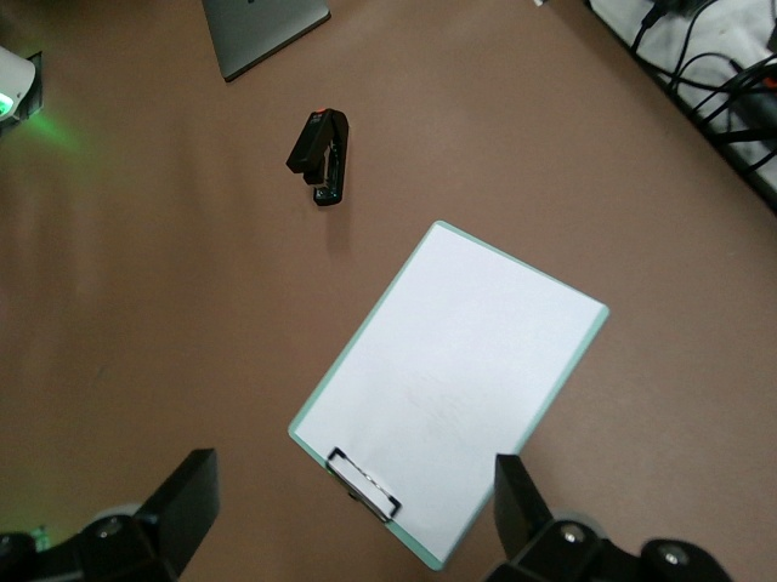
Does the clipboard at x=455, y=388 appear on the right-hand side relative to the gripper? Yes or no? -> Yes.
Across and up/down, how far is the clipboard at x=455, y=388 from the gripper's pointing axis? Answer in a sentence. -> The sideways and vertical offset from the gripper's axis to the clipboard at x=455, y=388 is 0.082 meters to the right and 0.079 meters down.
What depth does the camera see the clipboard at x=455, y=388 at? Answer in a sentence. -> The clipboard at x=455, y=388 has a depth from the camera of 0.495 meters.
